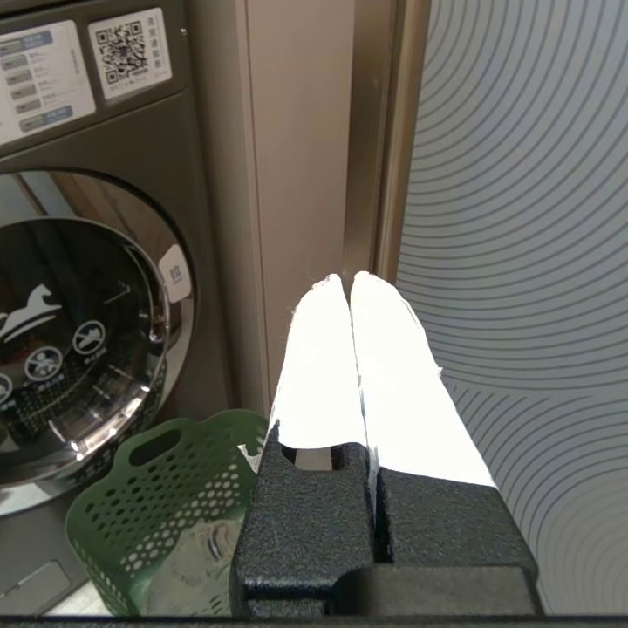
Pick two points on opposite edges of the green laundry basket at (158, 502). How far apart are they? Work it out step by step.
Real size ≈ 38.1 cm
Edge pixels: (87, 570), (254, 413)
Size in pixels = √((254 - 87)² + (570 - 413)²) = 229 px
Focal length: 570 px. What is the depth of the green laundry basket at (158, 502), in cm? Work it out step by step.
Depth = focal length · real size / size in pixels = 570 · 38.1 / 229 = 94.8 cm
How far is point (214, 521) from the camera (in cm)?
114.1
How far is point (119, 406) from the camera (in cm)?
92.3
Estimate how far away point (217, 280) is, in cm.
98.0
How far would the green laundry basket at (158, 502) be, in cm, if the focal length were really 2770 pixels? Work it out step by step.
Depth = focal length · real size / size in pixels = 2770 · 38.1 / 229 = 460.9 cm
